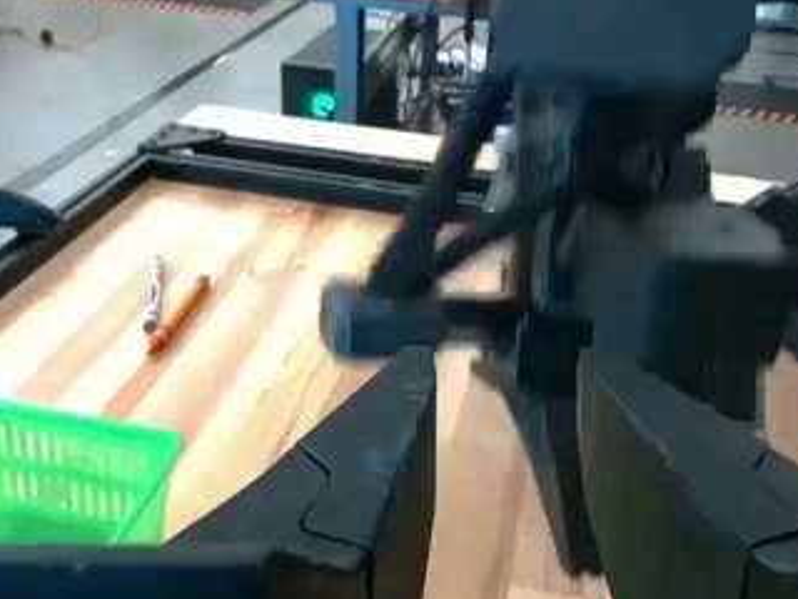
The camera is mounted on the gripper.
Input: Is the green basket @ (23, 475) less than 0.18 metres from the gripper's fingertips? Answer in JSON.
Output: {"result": false}
